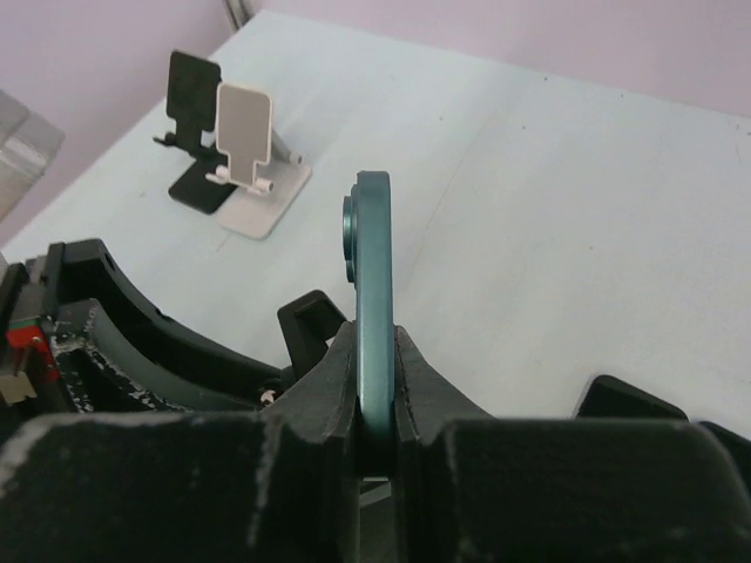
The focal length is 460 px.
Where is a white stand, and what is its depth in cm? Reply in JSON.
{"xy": [251, 169], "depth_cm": 45.6}
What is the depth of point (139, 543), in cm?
3.0
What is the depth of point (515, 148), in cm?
50.9
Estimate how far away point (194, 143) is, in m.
0.48
